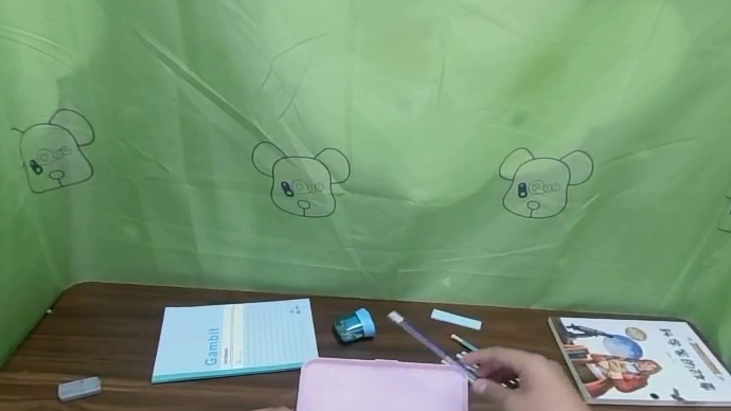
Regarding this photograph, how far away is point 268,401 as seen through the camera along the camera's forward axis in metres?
0.58

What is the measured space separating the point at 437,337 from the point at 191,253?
38.7 cm

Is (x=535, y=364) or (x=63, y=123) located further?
(x=63, y=123)

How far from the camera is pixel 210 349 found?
64.7cm

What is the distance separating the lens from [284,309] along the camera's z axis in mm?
731

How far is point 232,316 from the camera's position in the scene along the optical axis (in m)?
0.71

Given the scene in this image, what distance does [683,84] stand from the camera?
589 millimetres

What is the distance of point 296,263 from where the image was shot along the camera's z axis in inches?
28.67

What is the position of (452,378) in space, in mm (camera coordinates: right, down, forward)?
(105, 234, 573)

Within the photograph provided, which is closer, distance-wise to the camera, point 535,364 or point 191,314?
point 535,364

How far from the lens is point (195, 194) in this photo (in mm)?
668

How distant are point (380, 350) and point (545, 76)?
1.414 feet

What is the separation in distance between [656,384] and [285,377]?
501 millimetres

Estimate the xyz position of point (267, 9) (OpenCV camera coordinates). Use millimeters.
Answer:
(-99, -218, 539)

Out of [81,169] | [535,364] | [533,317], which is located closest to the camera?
[535,364]

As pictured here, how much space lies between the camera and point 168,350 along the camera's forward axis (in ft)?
2.11

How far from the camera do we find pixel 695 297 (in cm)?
77.6

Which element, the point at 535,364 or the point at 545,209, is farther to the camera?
the point at 545,209

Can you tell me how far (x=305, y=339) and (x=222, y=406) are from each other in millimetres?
150

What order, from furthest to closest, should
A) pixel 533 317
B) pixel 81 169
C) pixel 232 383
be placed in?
pixel 533 317
pixel 81 169
pixel 232 383

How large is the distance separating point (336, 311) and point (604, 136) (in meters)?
0.45

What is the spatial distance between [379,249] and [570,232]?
27.6 cm

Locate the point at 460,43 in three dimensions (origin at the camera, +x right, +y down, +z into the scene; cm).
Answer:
(10.0, -18.7, 54.6)
